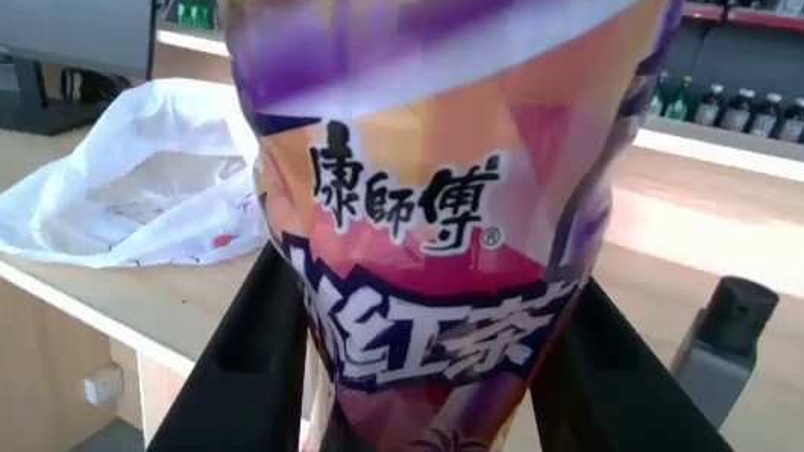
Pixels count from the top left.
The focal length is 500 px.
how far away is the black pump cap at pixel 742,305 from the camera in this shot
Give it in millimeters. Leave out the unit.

230

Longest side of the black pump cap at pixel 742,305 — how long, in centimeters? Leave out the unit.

3.7

